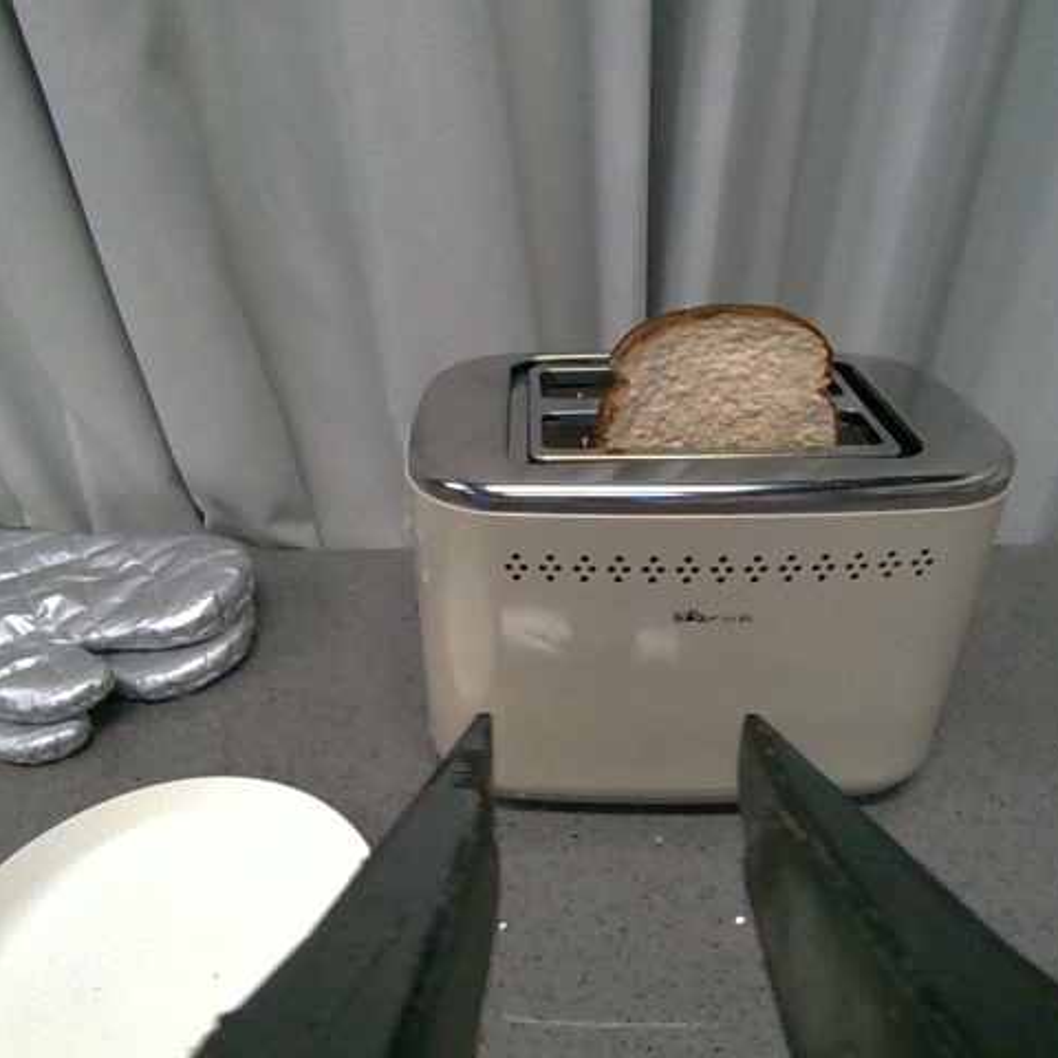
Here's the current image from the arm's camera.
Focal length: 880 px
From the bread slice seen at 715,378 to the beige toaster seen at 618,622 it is 11.1 cm.
